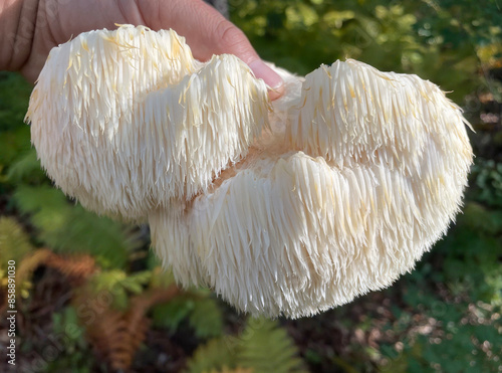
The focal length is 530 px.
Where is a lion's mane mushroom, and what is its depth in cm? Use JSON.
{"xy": [282, 174], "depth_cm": 21.1}
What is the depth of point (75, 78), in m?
0.210
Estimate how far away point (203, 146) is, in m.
0.216
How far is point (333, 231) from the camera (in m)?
0.217
